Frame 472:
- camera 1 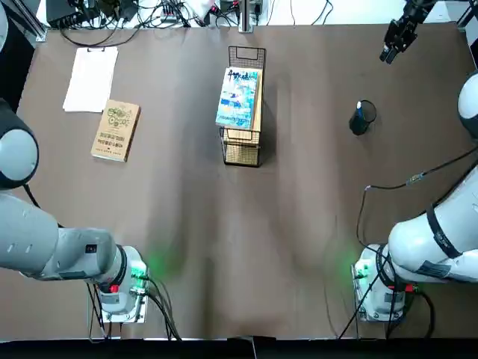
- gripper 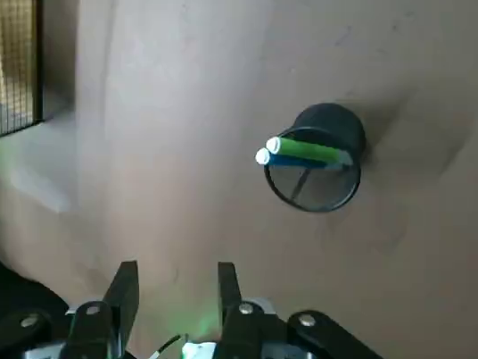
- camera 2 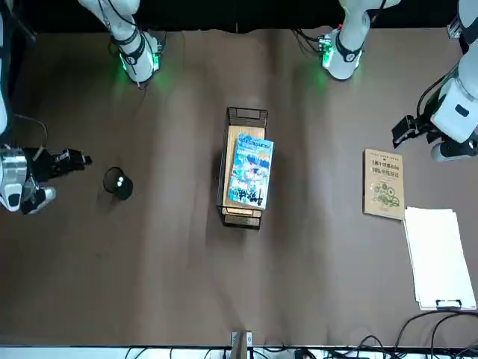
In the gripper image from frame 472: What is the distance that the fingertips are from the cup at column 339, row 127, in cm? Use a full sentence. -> Measured at the fingertips, my distance to the cup at column 339, row 127 is 25.1 cm.
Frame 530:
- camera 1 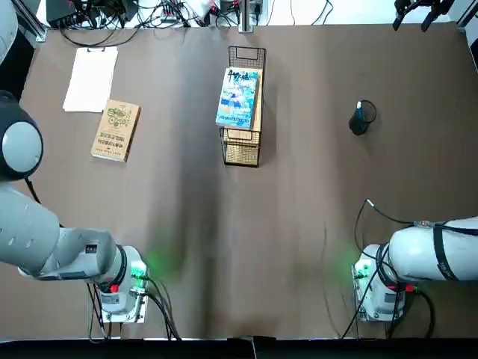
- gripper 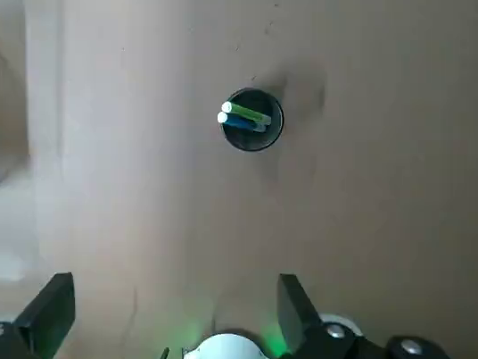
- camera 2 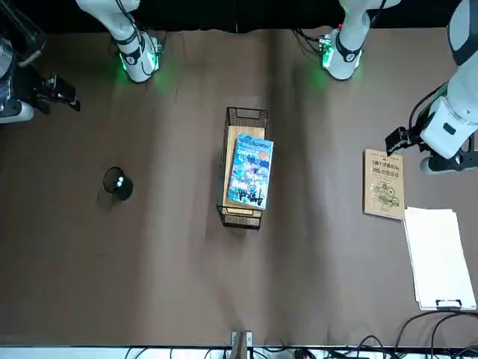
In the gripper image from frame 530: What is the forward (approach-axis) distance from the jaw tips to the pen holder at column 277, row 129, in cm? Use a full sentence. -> The gripper's remaining advance to be level with the pen holder at column 277, row 129 is 38.2 cm.
